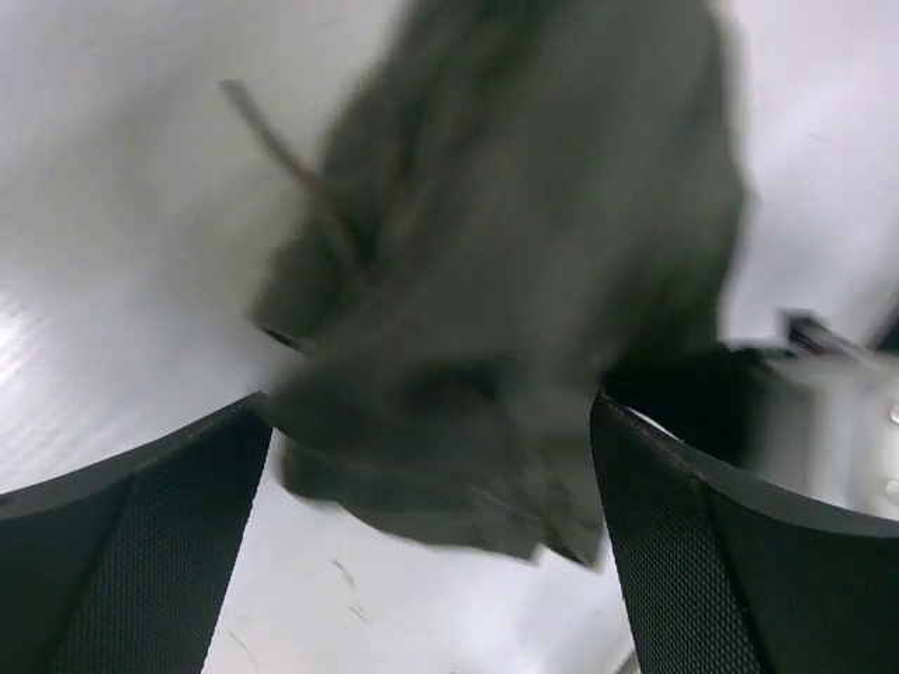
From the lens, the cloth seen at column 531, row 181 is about 213 millimeters away.
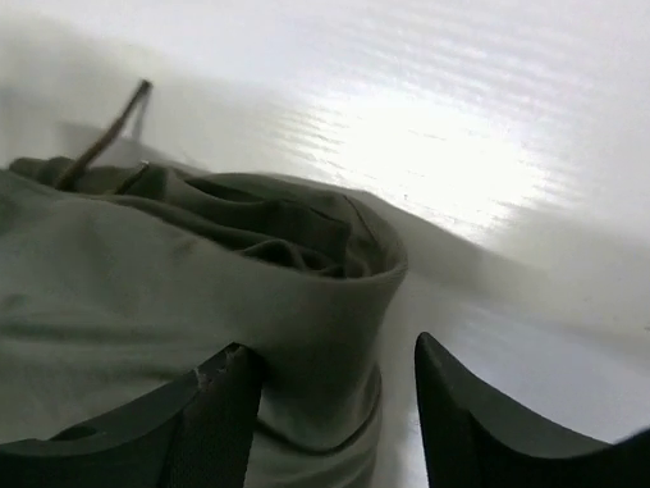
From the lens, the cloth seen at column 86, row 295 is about 177 millimeters away.
